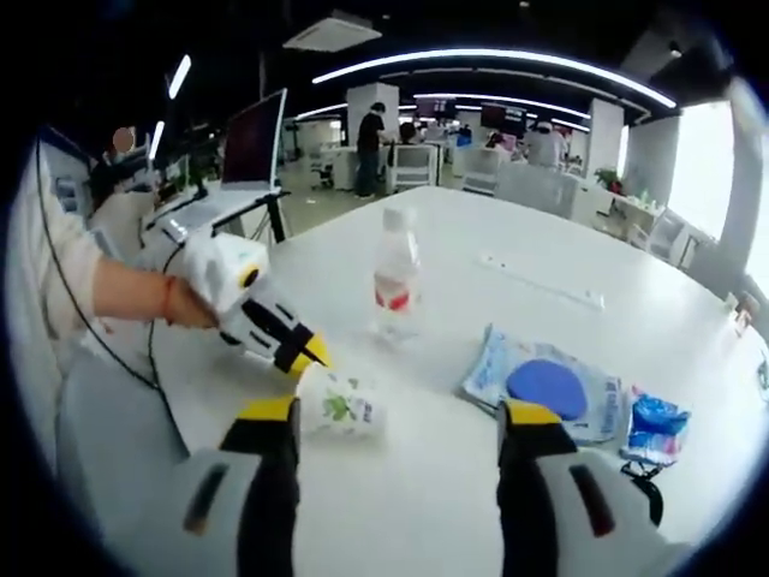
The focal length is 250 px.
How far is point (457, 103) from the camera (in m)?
2.697
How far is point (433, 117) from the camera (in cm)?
291.4
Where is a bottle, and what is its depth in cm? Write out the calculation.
Location: (397, 273)
Endpoints: (374, 274), (418, 274)
Size in the image = 418 - 374 = 44 px
Actual size: about 4.8 cm
Depth = focal length * actual size / size in the image = 250 * 4.8 / 44 = 27.3 cm
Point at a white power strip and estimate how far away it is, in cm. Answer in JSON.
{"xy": [589, 297], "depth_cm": 40.4}
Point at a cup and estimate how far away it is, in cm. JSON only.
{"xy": [340, 405], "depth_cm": 19.7}
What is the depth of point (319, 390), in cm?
20.1
